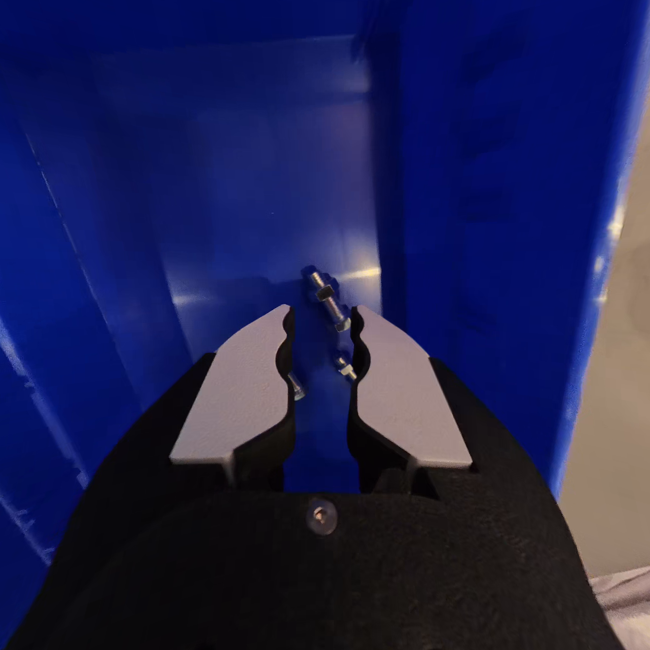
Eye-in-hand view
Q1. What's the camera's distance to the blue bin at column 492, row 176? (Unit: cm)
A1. 10 centimeters

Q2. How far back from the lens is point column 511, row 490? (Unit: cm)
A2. 6 centimeters

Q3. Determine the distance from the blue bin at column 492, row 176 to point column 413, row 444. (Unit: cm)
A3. 10 centimeters

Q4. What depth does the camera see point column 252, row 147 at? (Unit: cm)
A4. 14 centimeters

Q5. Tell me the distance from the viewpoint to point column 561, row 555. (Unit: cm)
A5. 5 centimeters

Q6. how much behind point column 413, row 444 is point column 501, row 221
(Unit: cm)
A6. 3 centimeters

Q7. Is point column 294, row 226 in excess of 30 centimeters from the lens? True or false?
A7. false

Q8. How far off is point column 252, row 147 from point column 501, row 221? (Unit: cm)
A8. 12 centimeters

